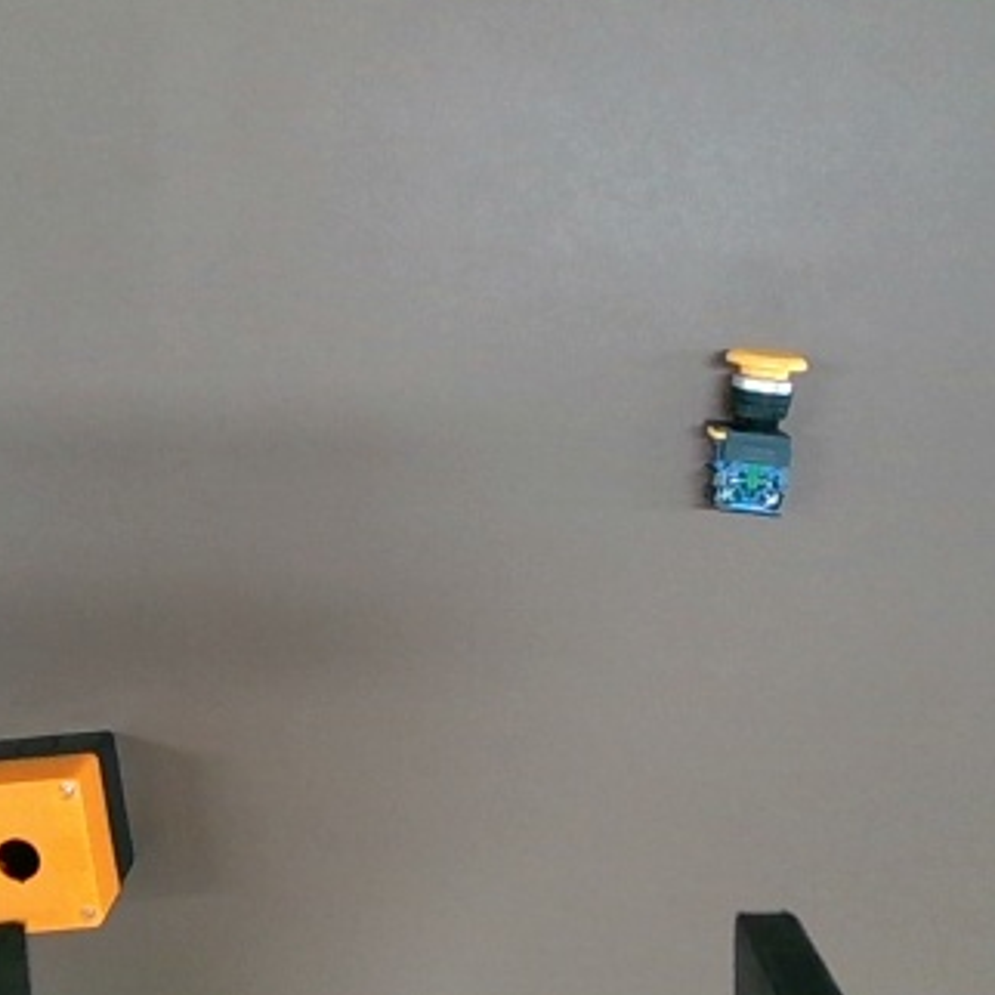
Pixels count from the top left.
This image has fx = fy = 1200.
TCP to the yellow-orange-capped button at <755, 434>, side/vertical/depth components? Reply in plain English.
Approximately 15.6 centimetres to the right, 4.5 centimetres up and 41.7 centimetres forward.
